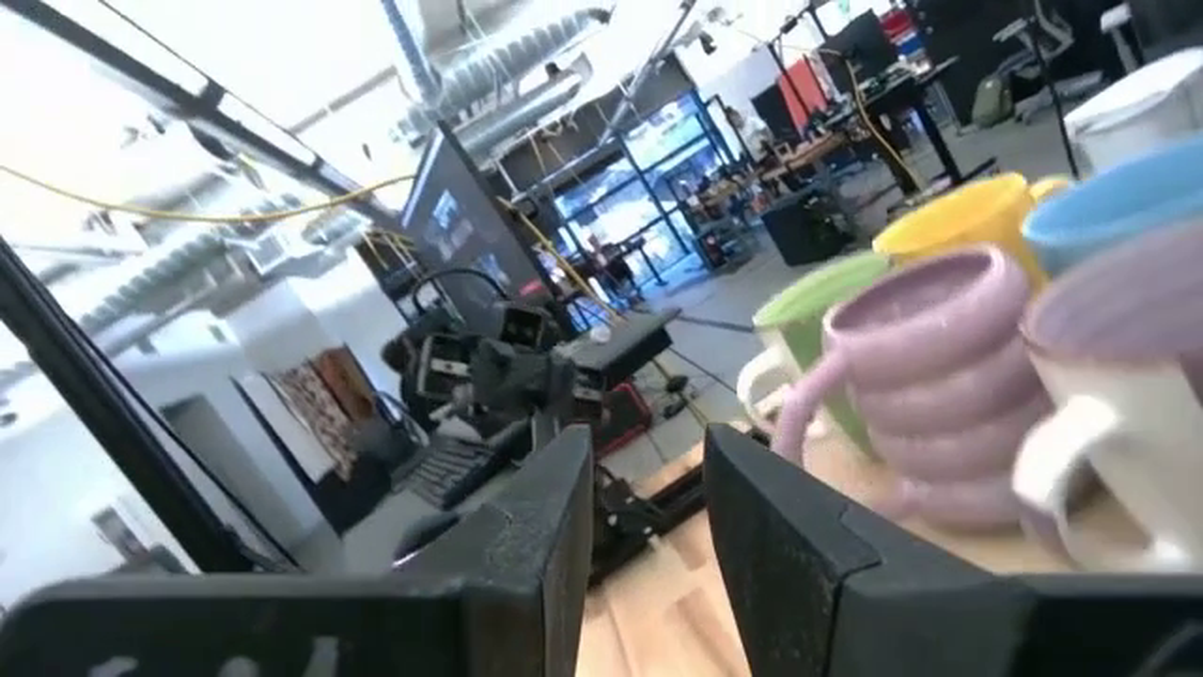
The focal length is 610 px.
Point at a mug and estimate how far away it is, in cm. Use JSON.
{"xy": [925, 356], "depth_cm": 25.8}
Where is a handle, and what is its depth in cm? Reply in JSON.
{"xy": [1083, 431], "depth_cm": 18.0}
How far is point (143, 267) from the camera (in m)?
3.73
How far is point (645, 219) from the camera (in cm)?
512.6
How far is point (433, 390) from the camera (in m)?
0.53
